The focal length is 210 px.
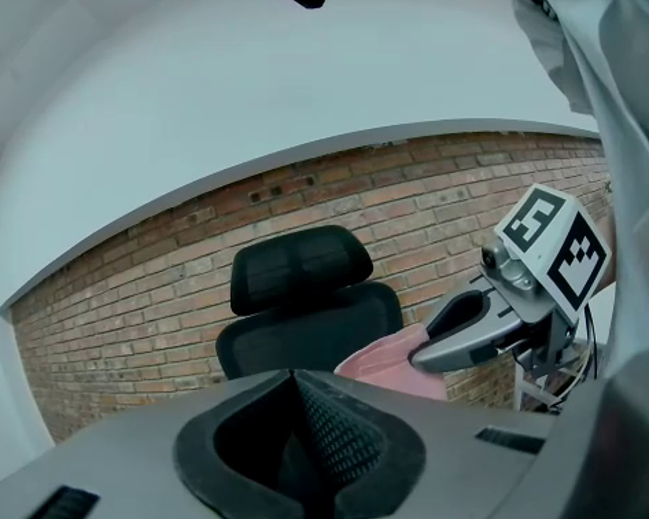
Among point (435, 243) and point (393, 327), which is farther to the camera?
point (435, 243)

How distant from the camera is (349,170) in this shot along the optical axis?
2.451 feet

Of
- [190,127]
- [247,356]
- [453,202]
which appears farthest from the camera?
[453,202]

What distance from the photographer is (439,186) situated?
30.22 inches

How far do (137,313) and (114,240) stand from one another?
0.375 m

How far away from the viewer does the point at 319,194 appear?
73.1cm

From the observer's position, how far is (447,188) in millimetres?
769

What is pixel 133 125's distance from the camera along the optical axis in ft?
1.905

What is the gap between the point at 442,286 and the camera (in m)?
0.725

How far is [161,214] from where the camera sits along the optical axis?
2.244 feet

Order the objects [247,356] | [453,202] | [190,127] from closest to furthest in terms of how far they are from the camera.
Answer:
[247,356]
[190,127]
[453,202]

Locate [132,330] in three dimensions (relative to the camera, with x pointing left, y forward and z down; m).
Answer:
(0.815, 0.624, 0.308)

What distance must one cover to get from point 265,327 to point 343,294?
0.830 feet

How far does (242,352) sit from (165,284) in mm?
453

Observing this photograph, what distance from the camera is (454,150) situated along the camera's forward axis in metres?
0.793

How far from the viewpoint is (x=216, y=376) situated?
0.630 metres

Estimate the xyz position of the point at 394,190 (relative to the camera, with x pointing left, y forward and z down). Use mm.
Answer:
(-264, 752, -256)

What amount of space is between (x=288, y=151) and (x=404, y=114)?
17.80 inches

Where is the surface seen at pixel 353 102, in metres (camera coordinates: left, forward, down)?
(-0.122, 0.653, -0.563)

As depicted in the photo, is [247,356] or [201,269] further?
[201,269]

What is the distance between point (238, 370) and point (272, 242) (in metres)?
0.373

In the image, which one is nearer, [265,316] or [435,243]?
[265,316]

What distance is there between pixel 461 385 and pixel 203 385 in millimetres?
1008
